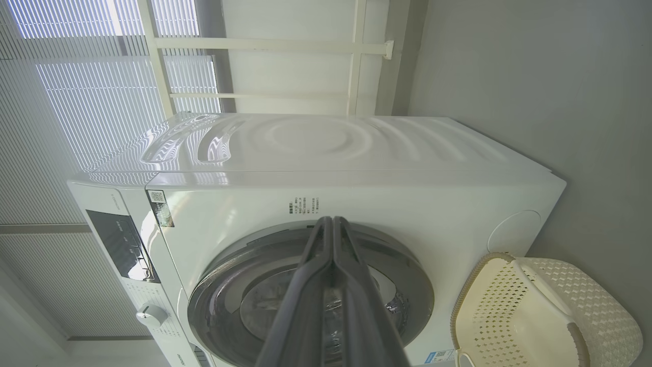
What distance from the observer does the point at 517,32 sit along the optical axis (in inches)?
19.94

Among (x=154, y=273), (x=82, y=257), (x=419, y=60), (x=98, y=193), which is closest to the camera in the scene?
(x=98, y=193)

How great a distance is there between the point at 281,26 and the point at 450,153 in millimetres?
843

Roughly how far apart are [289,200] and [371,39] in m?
0.96

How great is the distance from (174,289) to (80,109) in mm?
1207

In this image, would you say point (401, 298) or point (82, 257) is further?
point (82, 257)

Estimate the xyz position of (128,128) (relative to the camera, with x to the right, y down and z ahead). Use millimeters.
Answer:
(-938, -270, 1170)

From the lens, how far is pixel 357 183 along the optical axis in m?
0.37

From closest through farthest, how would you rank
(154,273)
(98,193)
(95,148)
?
1. (98,193)
2. (154,273)
3. (95,148)

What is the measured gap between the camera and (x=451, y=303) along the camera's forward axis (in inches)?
20.54

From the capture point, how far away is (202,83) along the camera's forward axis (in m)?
1.06

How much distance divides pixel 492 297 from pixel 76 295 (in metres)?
2.43

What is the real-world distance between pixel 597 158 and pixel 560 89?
0.14 metres

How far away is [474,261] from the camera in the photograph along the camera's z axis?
18.17 inches

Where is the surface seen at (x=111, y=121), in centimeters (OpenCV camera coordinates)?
(-100.0, -30.3, 114.5)

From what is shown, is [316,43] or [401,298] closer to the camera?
[401,298]

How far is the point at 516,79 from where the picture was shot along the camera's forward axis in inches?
20.31

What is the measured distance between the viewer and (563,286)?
0.34 metres

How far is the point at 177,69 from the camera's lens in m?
1.03

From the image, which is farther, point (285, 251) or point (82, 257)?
point (82, 257)

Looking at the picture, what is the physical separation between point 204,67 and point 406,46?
0.82 metres

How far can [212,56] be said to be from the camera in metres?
1.01

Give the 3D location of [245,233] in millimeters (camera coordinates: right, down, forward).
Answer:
(-122, 76, 389)
